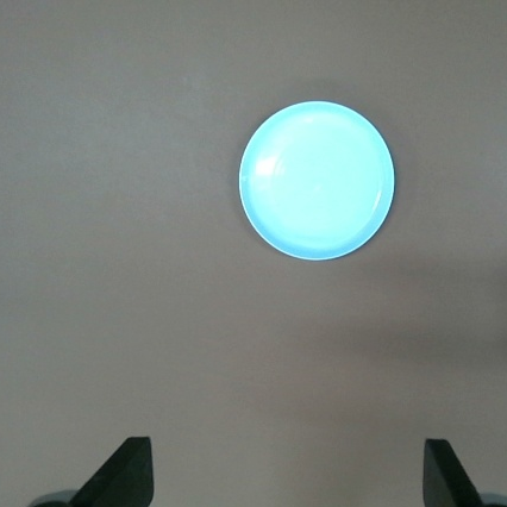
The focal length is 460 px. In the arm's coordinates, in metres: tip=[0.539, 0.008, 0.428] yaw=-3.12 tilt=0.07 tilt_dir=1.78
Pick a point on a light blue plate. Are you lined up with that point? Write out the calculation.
Light blue plate: pixel (315, 179)
Going straight down, the gripper lands at: (304, 287)
Offset right in the image ≈ 0.018 m
Offset up in the image ≈ 0.134 m
Image right, in the arm's axes = (cos(yaw), sin(yaw)) = (cos(-3.12), sin(-3.12)) = (-1.000, -0.022)
Image up, in the arm's axes = (-sin(yaw), cos(yaw)) = (0.022, -1.000)
Move = offset right · image right + offset up · image up = 0.018 · (-1.000, -0.022) + 0.134 · (0.022, -1.000) = (-0.015, -0.134) m
New position = tip + move = (0.539, 0.008) + (-0.015, -0.134) = (0.524, -0.126) m
Length of the move = √((-0.015)² + (-0.134)²) = 0.135 m
Lined up (within 0.02 m)? 0.135 ≥ 0.02, so no
